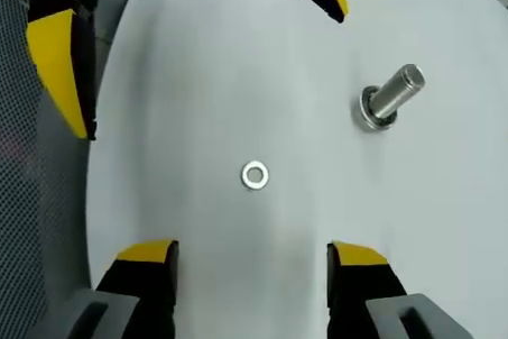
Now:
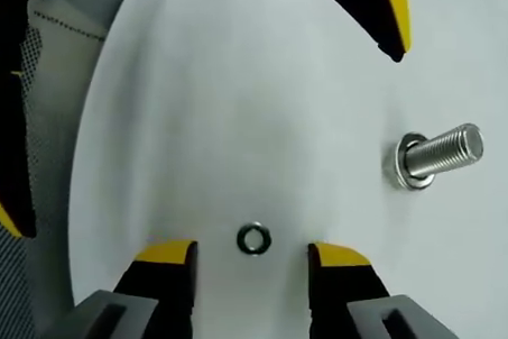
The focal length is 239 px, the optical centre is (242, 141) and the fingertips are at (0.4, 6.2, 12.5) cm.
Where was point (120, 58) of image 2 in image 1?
[128, 53]
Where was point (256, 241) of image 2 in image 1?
[256, 175]
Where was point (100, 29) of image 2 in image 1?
[105, 33]
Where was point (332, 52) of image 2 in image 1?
[301, 28]
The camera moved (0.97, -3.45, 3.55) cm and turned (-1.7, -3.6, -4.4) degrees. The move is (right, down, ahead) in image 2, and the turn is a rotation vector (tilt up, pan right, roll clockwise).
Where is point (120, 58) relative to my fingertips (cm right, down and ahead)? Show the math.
In image 1: (128, 53)
Lens distortion: large, but it mostly cancels out here
Corrected for the turn = (128, 53) rotated by (1.7, 3.6, 4.4) degrees = (152, 39)
Shift in x = 152 - 120 = 32 px
Pixels from centre = 152 - 242 = -90 px
Depth = (focal length * move right - pixels from centre * move ahead) / shift = (239 * 0.97 - (-90) * 3.55) / 32 = (231.83 - (-319.5)) / 32 = 551.33 / 32 = 17.2 cm
Right of the camera ≈ -10.2 cm
Down from the camera ≈ -6.9 cm
Offset = (right, down, depth) - fingertips = (-10.2, -6.9, 17.2) - (0.4, 6.2, 12.5) = (-10.6, -13.1, 4.7) cm
Between the fingers? no
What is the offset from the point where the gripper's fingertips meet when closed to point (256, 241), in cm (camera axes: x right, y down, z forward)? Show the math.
In image 1: (256, 175)
Lens distortion: too large to triangulate
Depth ≈ 12.5 cm
Right of the camera ≈ 0.7 cm
Down from the camera ≈ 5.6 cm
Offset = (right, down, depth) - fingertips = (0.7, 5.6, 12.5) - (0.4, 6.2, 12.5) = (0.3, -0.6, 0.0) cm
Between the fingers? yes
